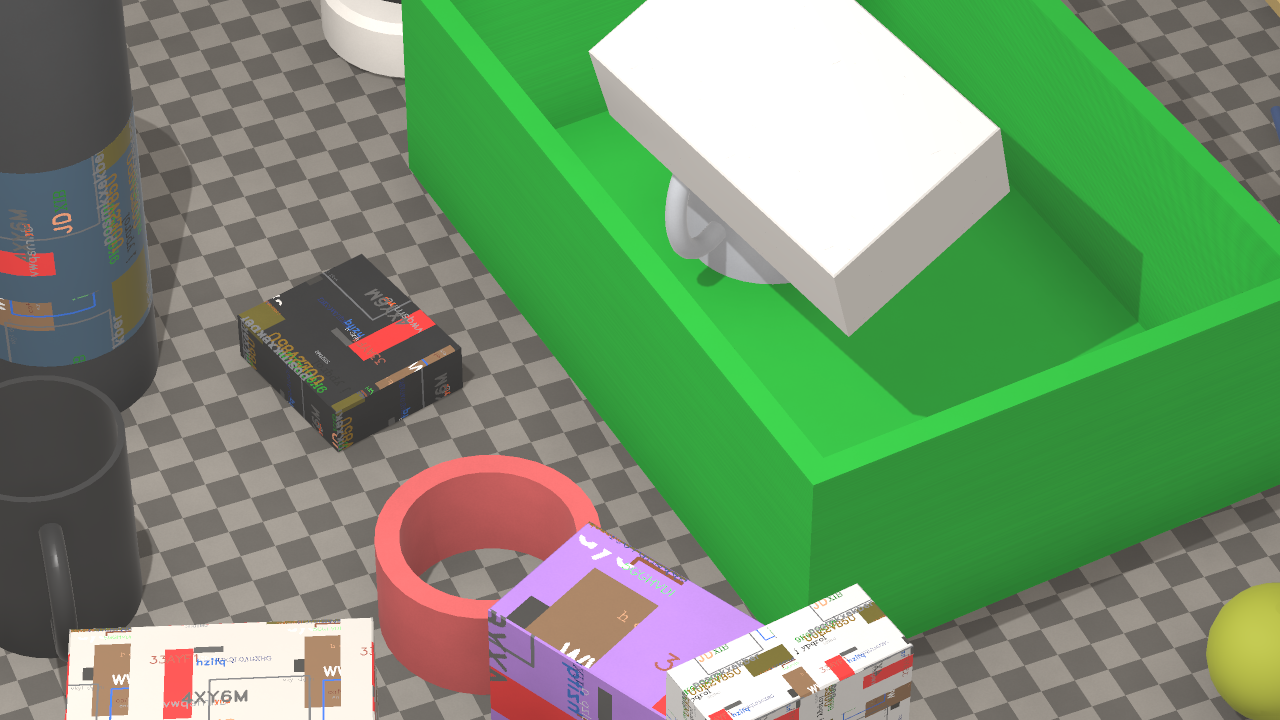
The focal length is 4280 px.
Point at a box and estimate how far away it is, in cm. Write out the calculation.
Location: (807, 138)
Edges: (715, 211), (885, 28)
Size in pixels = sqrt((885 - 715)^2 + (211 - 28)^2) = 250 px
Actual size: about 11.2 cm
Distance = focal length * actual size / size in pixels = 4280 * 11.2 / 250 = 191.7 cm
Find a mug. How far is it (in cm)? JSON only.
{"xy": [69, 532], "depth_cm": 179.9}
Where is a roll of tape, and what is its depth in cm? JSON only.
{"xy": [456, 525], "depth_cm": 188.1}
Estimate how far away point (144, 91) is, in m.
2.120
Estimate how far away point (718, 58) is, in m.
1.884
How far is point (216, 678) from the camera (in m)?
1.741
